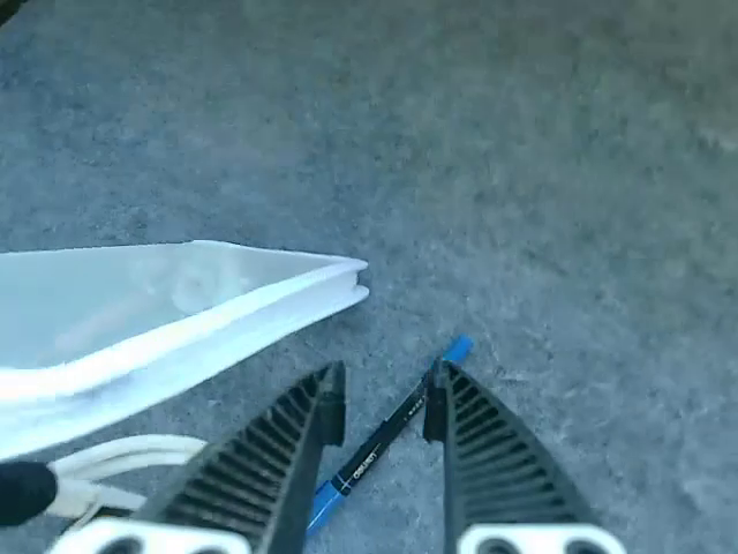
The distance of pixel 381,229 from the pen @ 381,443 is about 0.123 m.
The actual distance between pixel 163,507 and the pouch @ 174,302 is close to 0.253 m.
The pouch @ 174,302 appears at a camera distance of 0.314 m.
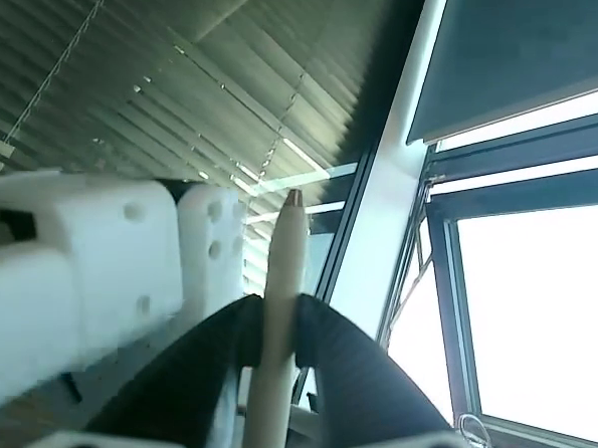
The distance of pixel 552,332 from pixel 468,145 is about 0.408 m.
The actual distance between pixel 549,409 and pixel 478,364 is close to 0.168 m.
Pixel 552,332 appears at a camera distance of 0.864 m.
